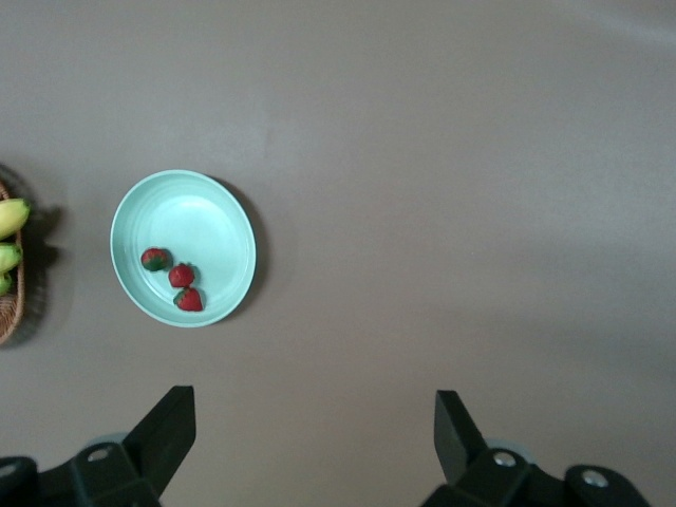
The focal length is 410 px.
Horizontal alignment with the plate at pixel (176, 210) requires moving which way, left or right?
left
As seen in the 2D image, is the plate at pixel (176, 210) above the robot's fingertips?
yes
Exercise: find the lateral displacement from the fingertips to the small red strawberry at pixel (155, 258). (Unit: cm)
left: 23 cm
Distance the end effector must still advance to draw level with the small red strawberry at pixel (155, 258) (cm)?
36 cm
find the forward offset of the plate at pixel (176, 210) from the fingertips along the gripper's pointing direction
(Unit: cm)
37 cm
